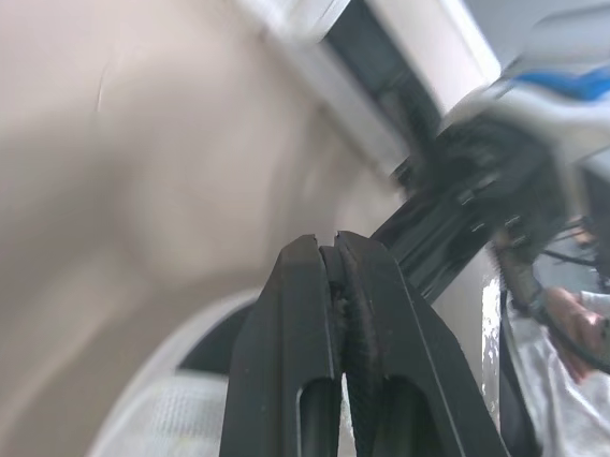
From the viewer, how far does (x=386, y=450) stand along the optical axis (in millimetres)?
62

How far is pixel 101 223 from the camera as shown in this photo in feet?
0.42

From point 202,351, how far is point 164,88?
105 mm

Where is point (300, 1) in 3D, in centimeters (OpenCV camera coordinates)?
(-0.2, -10.4, 19.3)

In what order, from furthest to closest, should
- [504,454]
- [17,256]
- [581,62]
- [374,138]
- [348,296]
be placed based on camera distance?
[374,138], [581,62], [17,256], [348,296], [504,454]

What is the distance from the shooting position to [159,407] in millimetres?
93

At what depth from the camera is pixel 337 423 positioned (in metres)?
0.06

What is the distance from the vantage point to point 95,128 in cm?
13.8

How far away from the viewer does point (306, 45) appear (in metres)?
0.21

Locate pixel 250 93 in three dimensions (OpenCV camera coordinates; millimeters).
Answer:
(-25, -63, 198)

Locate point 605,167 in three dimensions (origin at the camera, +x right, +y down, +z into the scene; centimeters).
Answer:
(9.3, -1.9, 13.3)

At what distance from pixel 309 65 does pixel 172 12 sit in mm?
73

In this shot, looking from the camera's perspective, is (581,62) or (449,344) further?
(581,62)

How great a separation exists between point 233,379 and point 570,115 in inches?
5.58

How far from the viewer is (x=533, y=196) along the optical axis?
0.15 m

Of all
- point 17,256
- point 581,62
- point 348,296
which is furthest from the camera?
point 581,62

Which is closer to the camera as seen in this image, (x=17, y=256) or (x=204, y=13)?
(x=17, y=256)

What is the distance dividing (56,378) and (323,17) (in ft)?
0.59

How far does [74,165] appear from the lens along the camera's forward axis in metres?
0.13

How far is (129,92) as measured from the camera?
0.15 metres

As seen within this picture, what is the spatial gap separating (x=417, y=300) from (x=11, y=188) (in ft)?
0.37

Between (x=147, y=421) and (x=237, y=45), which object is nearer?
(x=147, y=421)
